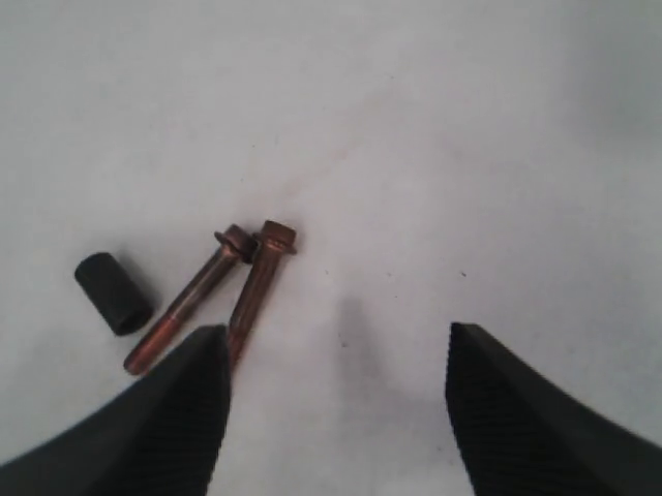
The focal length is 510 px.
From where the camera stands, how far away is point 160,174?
224 millimetres

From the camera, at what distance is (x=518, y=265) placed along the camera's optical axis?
0.19 m

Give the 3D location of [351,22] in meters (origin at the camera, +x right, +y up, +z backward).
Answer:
(0.009, 0.091, -0.229)

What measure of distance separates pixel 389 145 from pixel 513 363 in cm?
12.9

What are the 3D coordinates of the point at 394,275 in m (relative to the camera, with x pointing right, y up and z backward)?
(0.024, -0.019, -0.195)

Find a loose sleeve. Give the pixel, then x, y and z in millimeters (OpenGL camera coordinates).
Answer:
[114, 292], at (-84, -26, -199)

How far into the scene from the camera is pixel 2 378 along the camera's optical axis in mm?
210

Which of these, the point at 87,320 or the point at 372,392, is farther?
the point at 87,320

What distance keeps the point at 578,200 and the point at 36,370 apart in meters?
0.22

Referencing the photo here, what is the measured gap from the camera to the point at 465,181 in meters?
0.20

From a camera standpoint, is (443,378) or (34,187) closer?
(443,378)

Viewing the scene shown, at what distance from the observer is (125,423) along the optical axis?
0.250 ft

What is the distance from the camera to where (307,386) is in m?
0.19

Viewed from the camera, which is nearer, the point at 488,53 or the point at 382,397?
the point at 382,397

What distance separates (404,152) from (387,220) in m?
0.03

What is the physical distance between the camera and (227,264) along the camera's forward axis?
0.643 ft

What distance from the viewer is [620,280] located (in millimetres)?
181

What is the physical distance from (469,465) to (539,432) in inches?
1.47
